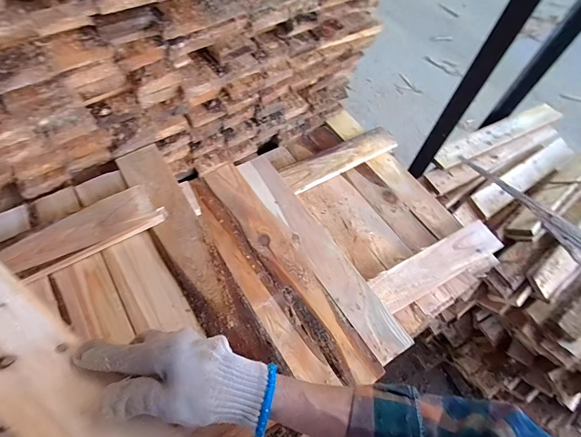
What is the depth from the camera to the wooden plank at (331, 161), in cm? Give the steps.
Edges: (285, 183), (392, 135)
Actual span across the line of sight ≈ 28.1 cm
Span in the image = √((392 − 285)² + (183 − 135)²) = 117 px
Focal length ≈ 330 px
Depth = focal length × actual span / span in the image = 330 × 28.1 / 117 = 79.3 cm
